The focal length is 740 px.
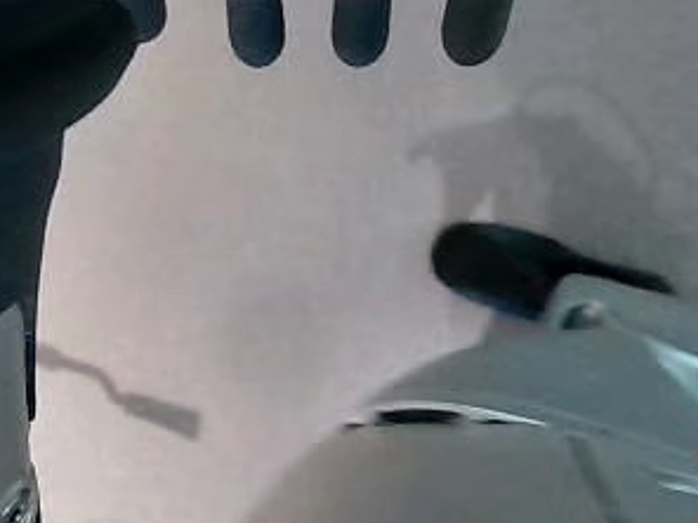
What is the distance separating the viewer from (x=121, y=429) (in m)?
0.737

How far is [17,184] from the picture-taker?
7.1 cm

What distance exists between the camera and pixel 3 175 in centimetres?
6.8

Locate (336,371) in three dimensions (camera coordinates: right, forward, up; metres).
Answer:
(-0.012, 0.683, -0.098)

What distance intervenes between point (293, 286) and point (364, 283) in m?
0.066

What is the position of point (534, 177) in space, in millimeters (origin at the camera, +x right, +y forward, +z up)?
(153, 637, 71)

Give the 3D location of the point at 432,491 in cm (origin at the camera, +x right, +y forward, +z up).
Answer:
(1.9, 17.7, -5.2)

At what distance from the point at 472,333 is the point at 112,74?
600mm

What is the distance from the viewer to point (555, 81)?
62.7cm

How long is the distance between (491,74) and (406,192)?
0.122m

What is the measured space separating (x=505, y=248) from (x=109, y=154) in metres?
0.383

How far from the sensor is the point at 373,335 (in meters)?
0.674

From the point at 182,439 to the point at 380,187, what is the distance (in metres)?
0.310

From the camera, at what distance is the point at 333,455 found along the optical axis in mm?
188

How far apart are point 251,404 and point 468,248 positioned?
0.248 meters

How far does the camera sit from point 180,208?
700mm

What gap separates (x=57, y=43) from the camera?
6.8 centimetres

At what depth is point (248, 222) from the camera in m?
0.688
